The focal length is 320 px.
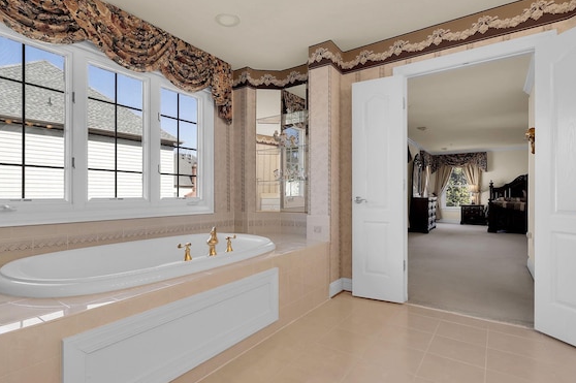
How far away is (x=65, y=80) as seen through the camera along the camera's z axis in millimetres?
2343

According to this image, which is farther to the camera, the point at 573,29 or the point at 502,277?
the point at 502,277

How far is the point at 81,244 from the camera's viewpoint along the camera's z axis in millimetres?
2371

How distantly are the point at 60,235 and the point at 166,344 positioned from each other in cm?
134

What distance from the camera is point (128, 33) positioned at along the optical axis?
8.36 ft

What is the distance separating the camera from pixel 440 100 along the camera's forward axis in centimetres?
505

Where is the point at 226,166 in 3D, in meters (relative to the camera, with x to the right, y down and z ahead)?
(-0.72, -0.29, 3.75)

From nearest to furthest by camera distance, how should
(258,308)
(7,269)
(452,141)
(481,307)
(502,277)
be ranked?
(7,269) < (258,308) < (481,307) < (502,277) < (452,141)

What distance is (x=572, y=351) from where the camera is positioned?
2.13m

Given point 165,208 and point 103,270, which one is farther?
point 165,208

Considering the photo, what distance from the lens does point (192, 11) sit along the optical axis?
8.45 ft

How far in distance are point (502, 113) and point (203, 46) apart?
5.33 m

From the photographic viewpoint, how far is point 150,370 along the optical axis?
4.83 feet

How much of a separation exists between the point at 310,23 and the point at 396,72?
0.92m

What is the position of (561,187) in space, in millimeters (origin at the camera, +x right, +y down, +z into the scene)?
(1826, -28, 2254)

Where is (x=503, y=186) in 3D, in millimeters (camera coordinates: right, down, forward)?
(6149, -149, 9560)

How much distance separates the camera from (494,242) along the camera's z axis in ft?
21.9

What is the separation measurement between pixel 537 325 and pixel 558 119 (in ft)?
4.75

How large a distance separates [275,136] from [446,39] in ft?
6.15

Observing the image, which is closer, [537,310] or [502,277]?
[537,310]

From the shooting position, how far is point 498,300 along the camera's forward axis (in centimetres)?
307

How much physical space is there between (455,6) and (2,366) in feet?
11.2

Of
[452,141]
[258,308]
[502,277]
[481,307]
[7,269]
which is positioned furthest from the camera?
[452,141]
